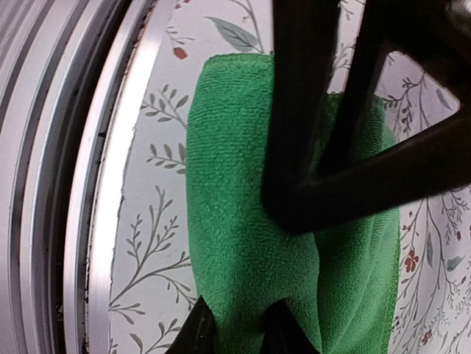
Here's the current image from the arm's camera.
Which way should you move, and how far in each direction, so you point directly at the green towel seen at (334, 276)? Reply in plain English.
Adjust 41 millimeters right and 7 millimeters up.
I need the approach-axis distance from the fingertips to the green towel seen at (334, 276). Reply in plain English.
Still 7 millimeters.
